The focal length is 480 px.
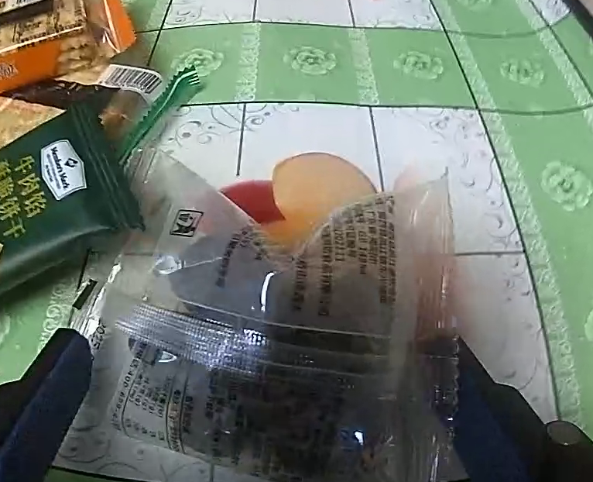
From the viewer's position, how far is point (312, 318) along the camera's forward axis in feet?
0.305

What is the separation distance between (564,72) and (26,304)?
241mm

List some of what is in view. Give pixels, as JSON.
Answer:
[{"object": "crinkled clear packet", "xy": [289, 330]}]

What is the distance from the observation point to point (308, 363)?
92mm

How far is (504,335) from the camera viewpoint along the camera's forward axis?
0.425ft

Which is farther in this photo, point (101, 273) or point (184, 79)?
point (184, 79)

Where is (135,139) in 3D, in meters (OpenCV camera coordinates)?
(-0.055, -0.035, 0.156)

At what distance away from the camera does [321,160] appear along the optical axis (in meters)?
0.163

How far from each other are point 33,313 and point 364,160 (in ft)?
0.396

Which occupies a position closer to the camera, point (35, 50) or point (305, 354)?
point (305, 354)

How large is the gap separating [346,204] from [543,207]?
73 millimetres

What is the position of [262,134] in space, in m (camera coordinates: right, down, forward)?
(-0.012, -0.038, 0.169)

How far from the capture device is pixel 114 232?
114 millimetres

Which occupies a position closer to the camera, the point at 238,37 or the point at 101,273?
the point at 101,273

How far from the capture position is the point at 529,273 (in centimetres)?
14.1

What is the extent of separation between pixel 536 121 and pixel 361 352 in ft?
0.465

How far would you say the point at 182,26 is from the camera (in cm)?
20.8

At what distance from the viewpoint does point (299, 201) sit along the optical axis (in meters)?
0.154
